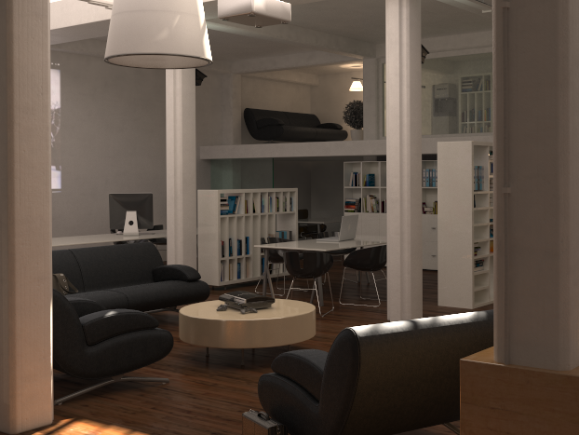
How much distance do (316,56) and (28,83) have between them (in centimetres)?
1434

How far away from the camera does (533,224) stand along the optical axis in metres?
4.10

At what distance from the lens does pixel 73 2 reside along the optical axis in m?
15.5

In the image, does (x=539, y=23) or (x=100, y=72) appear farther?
(x=100, y=72)

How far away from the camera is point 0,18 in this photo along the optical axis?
23.0 feet

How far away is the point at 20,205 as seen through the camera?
23.3 feet

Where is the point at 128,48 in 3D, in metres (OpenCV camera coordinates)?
(-1.96, -2.07, 10.18)

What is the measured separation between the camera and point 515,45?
4.12 meters

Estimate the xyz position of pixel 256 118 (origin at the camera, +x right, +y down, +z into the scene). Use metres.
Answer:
(-0.92, -2.76, 23.11)

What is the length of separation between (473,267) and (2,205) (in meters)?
8.16

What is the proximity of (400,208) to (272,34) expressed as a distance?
20.7ft

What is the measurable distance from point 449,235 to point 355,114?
8186 millimetres

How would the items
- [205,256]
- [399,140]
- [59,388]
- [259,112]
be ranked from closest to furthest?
[59,388] → [399,140] → [205,256] → [259,112]

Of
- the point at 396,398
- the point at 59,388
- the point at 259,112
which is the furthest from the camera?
the point at 259,112

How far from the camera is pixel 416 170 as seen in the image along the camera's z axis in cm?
1207

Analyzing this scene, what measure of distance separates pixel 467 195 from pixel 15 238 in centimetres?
798

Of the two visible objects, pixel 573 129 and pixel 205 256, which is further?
pixel 205 256

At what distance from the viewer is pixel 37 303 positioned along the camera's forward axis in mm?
7256

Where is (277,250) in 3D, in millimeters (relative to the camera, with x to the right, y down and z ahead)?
(-213, 613, 15706)

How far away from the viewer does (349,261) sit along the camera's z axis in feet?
45.1

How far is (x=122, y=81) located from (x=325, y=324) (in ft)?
34.9

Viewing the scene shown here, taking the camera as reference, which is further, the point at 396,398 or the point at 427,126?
the point at 427,126

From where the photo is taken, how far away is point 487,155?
1355 centimetres
